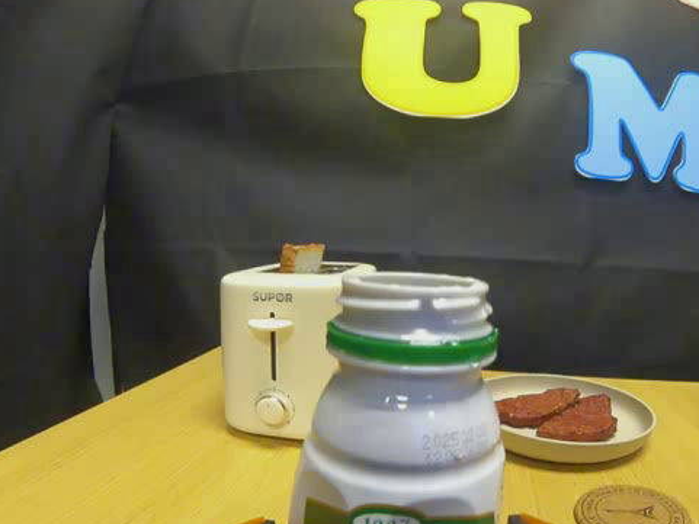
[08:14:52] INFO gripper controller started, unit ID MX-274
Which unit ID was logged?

MX-274

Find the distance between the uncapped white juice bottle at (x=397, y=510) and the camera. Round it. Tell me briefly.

Depth: 3 in.

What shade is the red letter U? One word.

Yellow

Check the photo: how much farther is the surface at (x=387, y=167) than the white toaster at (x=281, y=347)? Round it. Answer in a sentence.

It's 15 in farther away.

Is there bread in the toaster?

Yes, a piece sticks out.

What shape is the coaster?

Round

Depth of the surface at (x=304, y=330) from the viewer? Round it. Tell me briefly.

Close to 15 in.

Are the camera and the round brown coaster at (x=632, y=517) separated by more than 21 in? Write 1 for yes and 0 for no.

0

